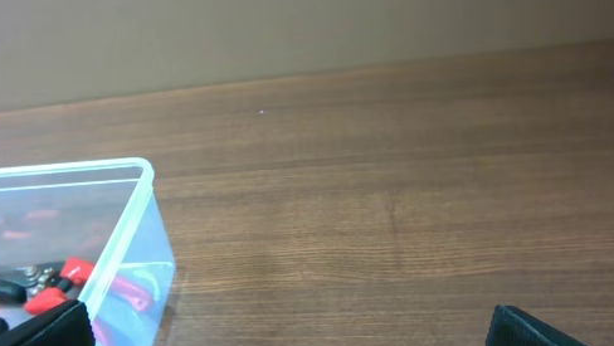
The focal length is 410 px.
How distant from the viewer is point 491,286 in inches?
11.48

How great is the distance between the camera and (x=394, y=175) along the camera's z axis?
1.320 ft

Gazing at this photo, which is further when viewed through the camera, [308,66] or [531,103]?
[308,66]

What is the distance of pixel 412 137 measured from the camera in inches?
17.82

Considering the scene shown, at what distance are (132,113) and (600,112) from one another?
0.580 m

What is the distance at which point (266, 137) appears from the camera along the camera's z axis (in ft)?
1.584

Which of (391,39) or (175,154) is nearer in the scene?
(175,154)

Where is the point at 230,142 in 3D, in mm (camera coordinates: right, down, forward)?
(-90, -36, 480)

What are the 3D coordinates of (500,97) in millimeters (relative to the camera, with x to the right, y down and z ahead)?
(234, -92, 504)

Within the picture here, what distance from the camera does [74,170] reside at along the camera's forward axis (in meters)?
0.292

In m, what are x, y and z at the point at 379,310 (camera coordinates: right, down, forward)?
(0.050, 0.095, 0.284)

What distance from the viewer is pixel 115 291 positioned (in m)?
0.232

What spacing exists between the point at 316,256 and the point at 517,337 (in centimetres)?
24.8

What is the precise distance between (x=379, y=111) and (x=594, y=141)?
0.728 ft

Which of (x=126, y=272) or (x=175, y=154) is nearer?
(x=126, y=272)

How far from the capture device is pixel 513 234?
0.327 m

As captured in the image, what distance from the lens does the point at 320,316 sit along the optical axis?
284 mm

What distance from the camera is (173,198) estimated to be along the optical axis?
1.338ft

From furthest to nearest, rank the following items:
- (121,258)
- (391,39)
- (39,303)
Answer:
1. (391,39)
2. (39,303)
3. (121,258)

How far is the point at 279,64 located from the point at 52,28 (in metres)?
0.330

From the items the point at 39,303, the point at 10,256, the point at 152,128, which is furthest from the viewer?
the point at 152,128

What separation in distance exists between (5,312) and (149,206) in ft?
0.525

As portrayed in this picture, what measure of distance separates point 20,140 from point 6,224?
279 millimetres
